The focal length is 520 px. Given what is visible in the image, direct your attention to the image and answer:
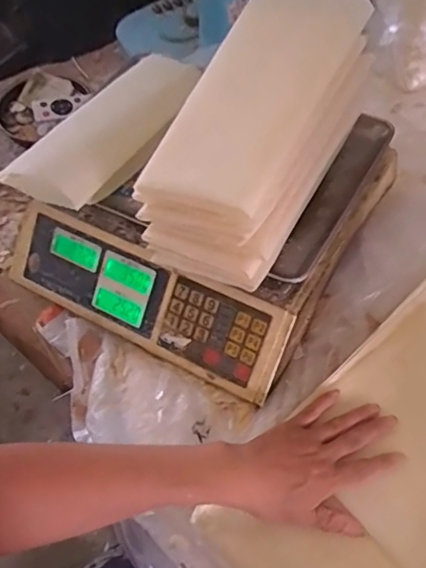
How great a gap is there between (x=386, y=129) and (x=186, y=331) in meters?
0.294

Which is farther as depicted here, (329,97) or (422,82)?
(422,82)

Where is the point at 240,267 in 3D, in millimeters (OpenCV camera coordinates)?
(24, -13, 438)

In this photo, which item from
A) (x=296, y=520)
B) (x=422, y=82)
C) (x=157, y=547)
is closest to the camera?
(x=296, y=520)

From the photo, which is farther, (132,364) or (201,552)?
(132,364)

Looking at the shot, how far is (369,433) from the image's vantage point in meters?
0.457

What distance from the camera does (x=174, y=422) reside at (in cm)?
49.7

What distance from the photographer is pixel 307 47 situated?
0.445 meters

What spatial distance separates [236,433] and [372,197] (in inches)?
11.20

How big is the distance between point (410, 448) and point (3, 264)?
1.757 ft

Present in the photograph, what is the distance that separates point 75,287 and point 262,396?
241mm

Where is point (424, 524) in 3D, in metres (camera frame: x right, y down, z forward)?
(0.182, 0.206, 0.413)

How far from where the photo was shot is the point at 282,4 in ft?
1.599

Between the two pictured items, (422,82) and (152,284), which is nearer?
(152,284)

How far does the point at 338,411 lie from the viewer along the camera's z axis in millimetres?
469

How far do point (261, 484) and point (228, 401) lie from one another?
11.4 centimetres

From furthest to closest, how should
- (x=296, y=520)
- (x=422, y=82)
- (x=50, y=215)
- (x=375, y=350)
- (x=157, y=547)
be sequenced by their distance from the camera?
(x=422, y=82) → (x=50, y=215) → (x=375, y=350) → (x=157, y=547) → (x=296, y=520)

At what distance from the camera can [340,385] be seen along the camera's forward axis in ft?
1.585

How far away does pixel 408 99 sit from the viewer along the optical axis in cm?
73.1

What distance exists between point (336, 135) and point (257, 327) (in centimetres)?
19.2

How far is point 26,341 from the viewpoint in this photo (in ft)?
2.026

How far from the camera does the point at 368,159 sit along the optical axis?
54.3cm

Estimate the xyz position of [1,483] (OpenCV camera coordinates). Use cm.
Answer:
(-15.0, 14.3, 36.6)
